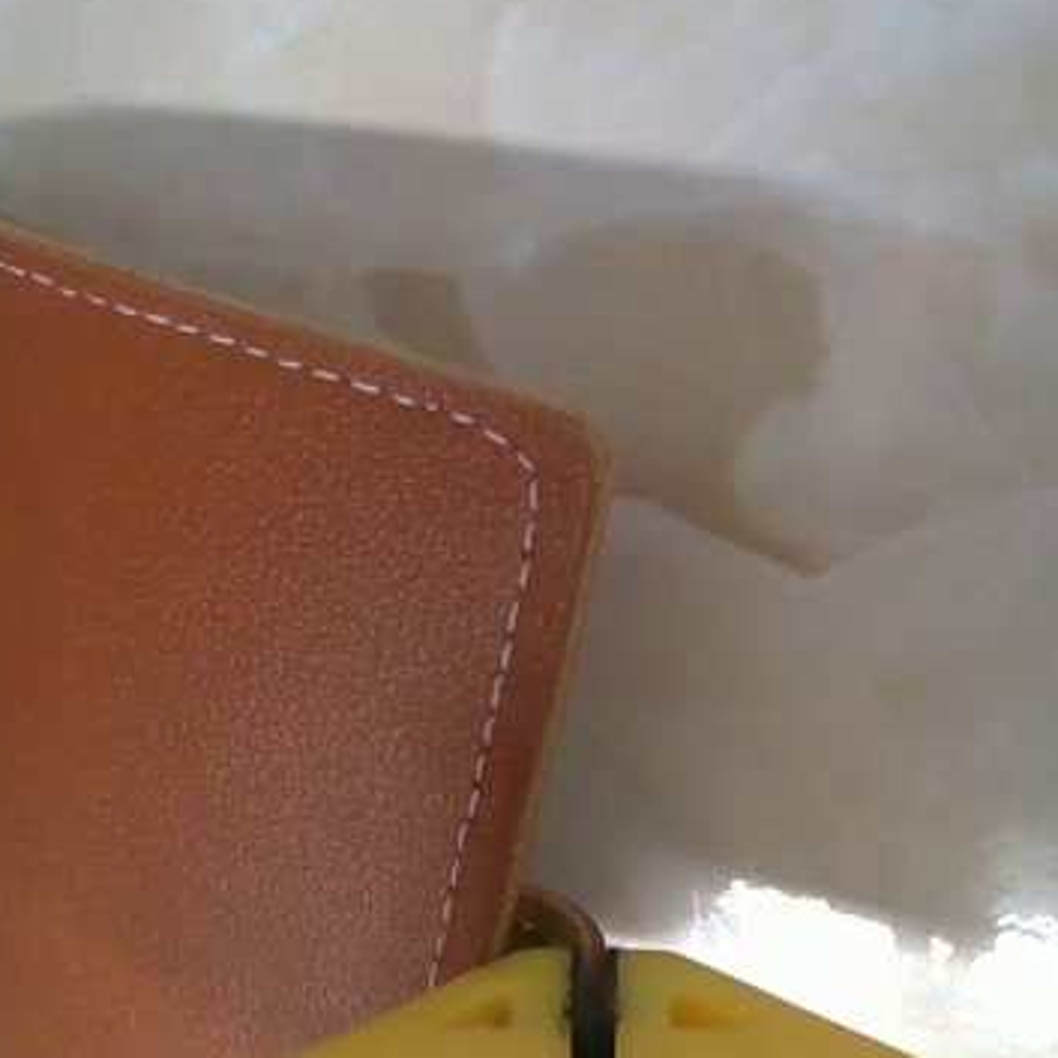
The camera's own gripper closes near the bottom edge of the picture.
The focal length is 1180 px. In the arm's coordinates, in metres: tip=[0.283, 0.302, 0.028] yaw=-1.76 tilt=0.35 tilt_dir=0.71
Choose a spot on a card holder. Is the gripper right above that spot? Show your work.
Card holder: at (247, 570)
Spot straight below the gripper: (649, 904)
Offset right in the image ≈ -0.029 m
Offset up in the image ≈ 0.034 m
Image right, in the arm's axes = (cos(yaw), sin(yaw)) = (cos(-1.76), sin(-1.76)) = (-0.188, -0.982)
Image up, in the arm's axes = (-sin(yaw), cos(yaw)) = (0.982, -0.188)
Move = offset right · image right + offset up · image up = -0.029 · (-0.188, -0.982) + 0.034 · (0.982, -0.188) = (0.039, 0.022) m
New position = tip + move = (0.283, 0.302) + (0.039, 0.022) = (0.322, 0.324) m
Distance to move = √(0.039² + 0.022²) = 0.045 m
Lined up (within 0.02 m)? 0.045 ≥ 0.02, so no
